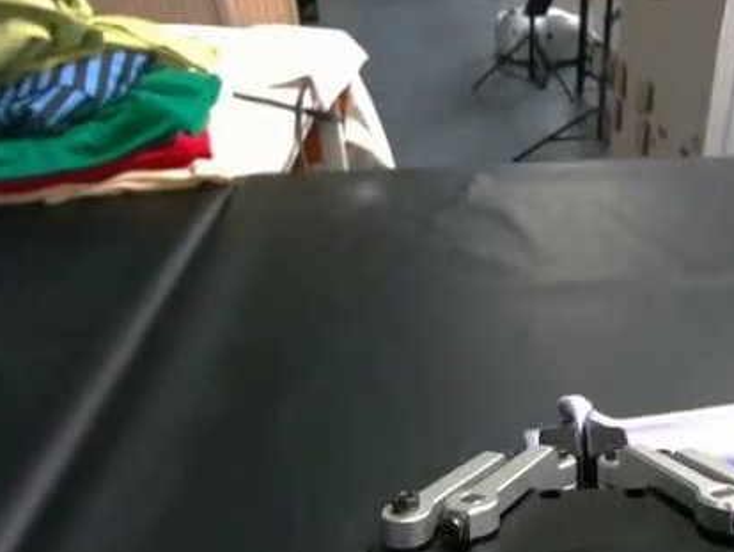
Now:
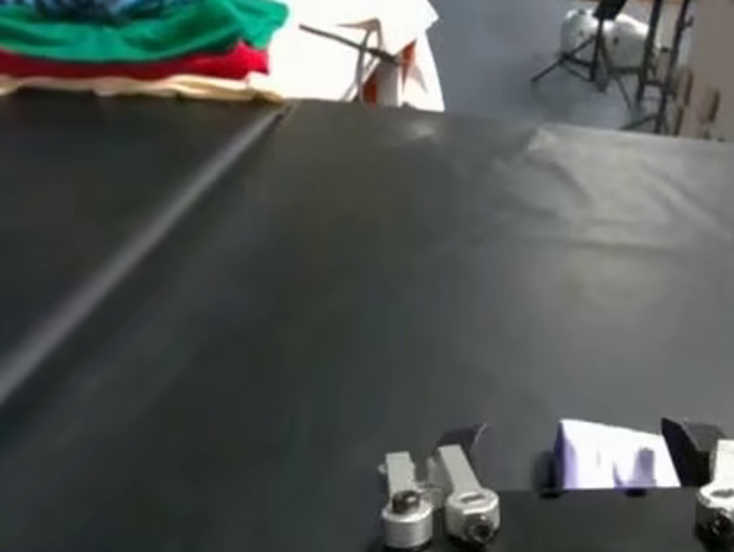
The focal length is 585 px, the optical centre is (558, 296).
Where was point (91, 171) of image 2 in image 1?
[58, 287]
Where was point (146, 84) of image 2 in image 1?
[93, 186]
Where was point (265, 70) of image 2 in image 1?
[207, 154]
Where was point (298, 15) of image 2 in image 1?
[230, 83]
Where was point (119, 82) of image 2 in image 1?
[66, 189]
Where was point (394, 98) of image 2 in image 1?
[336, 140]
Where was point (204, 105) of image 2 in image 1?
[153, 196]
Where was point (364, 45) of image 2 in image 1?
[299, 105]
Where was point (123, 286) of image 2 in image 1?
[113, 401]
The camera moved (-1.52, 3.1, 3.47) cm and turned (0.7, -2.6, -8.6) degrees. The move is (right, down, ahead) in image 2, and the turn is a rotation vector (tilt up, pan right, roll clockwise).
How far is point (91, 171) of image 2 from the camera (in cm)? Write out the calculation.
In image 1: (58, 287)
Lens distortion: too large to triangulate
Depth by eye ≈ 38.4 cm
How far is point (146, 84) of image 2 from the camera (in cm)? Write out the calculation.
In image 1: (93, 186)
Lens distortion: small
Corrected for the turn = (93, 186) rotated by (-0.7, 2.6, 8.6) degrees = (156, 133)
Parallax in y = 133 - 84 = 49 px
Pixels from centre = 133 - 296 = -163 px
Depth = (focal length × move down - pixels from centre × move ahead) / parallax = (585 × 3.1 - (-163) × 3.47) / 49 = (1813.5 - (-565.61)) / 49 = 2379.11 / 49 = 48.6 cm
